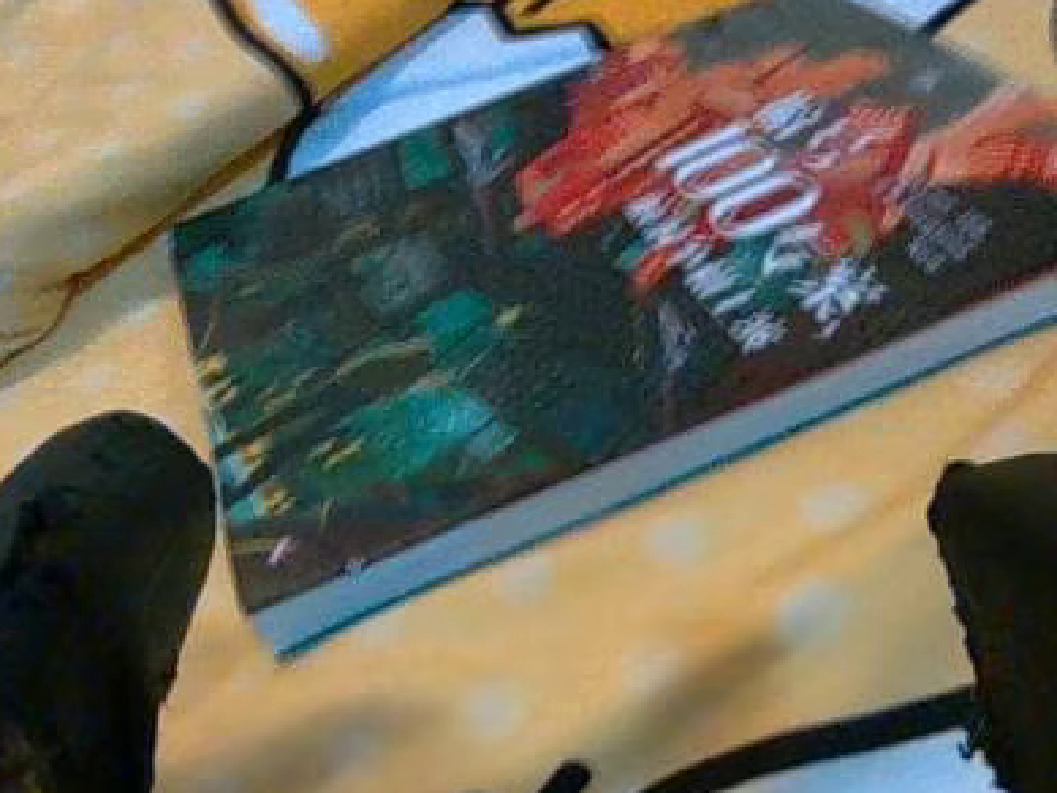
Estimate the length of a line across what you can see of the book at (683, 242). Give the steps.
Actual span ≈ 20.1 cm
Edge pixels: (215, 447), (1029, 92)
Span in the image = sqrt((1029 - 215)^2 + (447 - 92)^2) = 888 px
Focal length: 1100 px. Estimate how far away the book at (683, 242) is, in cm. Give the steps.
Distance = focal length * actual span / span in the image = 1100 * 20.1 / 888 = 24.9 cm
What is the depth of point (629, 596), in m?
0.196
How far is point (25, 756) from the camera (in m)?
0.066
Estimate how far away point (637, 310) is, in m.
0.236
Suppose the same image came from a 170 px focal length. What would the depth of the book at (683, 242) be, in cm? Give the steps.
Distance = focal length * actual span / span in the image = 170 * 20.1 / 888 = 3.8 cm
